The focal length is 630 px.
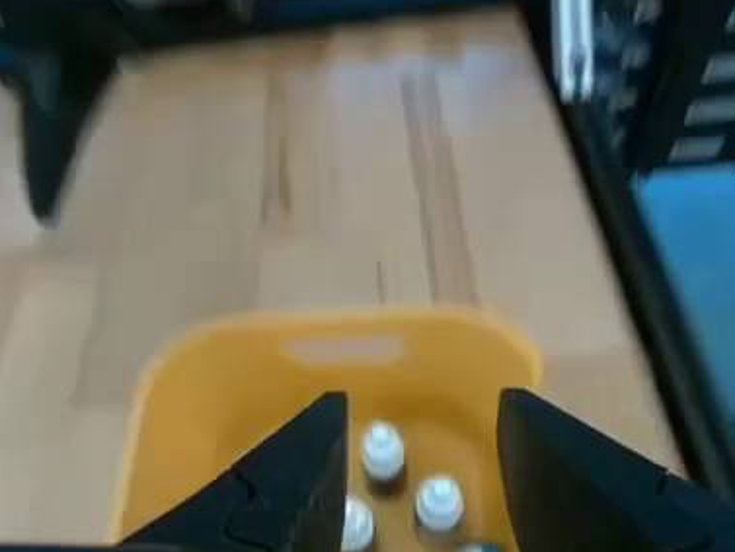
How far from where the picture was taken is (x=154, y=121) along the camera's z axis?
0.443 meters

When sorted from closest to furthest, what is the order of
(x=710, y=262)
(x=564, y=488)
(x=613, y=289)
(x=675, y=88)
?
(x=564, y=488) < (x=613, y=289) < (x=675, y=88) < (x=710, y=262)

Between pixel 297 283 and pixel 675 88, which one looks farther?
pixel 675 88

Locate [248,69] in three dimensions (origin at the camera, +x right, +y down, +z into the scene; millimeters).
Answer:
(-89, -153, 472)

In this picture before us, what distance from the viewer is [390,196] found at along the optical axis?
38.3cm

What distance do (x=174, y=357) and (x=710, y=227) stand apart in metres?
1.348

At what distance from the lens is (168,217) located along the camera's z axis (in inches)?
15.28

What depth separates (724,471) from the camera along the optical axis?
267 mm

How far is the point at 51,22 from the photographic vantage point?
23.1 centimetres

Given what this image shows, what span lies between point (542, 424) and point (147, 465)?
0.554 feet

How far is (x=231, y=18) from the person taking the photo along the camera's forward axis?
0.488m

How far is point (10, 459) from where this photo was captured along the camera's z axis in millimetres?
301

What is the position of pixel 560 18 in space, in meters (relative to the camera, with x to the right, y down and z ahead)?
(0.125, -0.167, 0.422)

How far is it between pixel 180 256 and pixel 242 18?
21.7 centimetres

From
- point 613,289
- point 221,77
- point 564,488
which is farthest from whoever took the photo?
point 221,77

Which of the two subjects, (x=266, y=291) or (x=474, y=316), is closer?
(x=474, y=316)

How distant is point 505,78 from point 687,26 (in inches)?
7.09

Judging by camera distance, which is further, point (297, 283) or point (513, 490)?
point (297, 283)

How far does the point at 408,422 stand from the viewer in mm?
286

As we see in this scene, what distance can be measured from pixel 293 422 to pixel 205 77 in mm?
429

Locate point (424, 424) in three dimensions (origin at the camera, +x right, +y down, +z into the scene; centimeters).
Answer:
(2.5, 6.8, 28.6)

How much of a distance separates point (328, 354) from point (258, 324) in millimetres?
31

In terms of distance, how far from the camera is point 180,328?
1.112 feet
